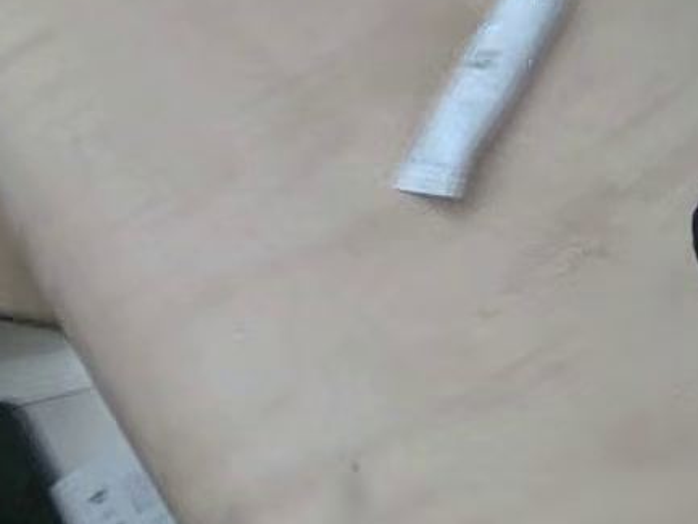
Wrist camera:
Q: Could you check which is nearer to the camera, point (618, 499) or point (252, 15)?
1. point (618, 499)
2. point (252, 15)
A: 1
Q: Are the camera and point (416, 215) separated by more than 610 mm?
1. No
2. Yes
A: 1
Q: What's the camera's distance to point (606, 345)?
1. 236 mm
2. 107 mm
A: 1
